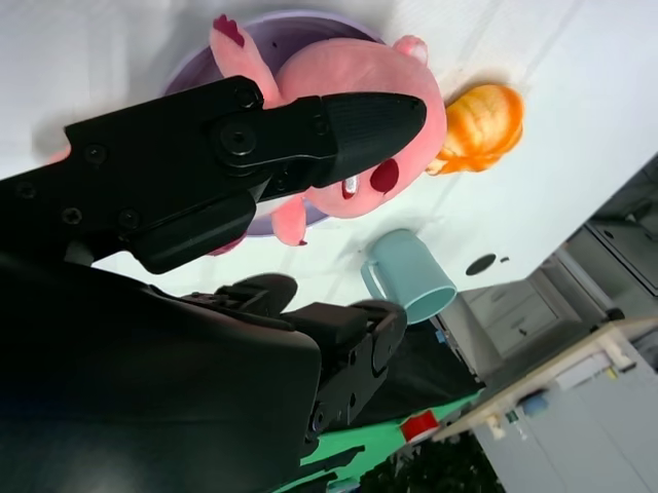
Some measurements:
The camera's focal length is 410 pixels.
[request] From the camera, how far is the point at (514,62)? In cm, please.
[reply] 36
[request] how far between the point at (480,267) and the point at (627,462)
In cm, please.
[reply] 178
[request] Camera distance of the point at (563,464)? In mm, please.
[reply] 1998
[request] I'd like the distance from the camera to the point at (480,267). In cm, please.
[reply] 69
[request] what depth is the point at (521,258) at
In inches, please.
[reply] 28
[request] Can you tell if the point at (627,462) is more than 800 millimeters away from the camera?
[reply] yes
